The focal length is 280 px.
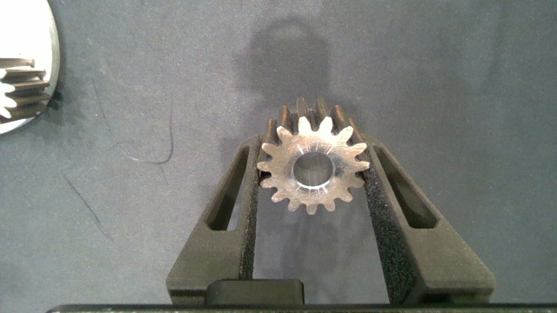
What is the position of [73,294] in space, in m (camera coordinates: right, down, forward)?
(-0.179, 0.118, 0.240)

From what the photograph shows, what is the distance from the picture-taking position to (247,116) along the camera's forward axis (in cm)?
18.9

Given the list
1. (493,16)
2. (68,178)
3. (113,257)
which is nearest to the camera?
(493,16)

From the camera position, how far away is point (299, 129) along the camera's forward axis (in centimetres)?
9.8

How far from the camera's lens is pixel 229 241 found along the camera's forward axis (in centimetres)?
7.2

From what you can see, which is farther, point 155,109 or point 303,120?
point 155,109

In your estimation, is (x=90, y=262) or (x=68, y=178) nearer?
(x=68, y=178)

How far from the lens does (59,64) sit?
0.583 ft

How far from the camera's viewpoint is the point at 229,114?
188 millimetres

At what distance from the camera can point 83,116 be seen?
0.190 m

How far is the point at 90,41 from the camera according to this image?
0.571 ft

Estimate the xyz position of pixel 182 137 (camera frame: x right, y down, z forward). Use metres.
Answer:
(-0.069, -0.013, 0.194)

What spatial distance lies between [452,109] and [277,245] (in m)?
0.159

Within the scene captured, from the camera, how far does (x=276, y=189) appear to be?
0.111m

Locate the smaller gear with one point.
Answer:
(314, 165)

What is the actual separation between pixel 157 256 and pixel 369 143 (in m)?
0.199

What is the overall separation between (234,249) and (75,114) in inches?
7.17

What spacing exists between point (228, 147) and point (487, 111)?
0.579 ft
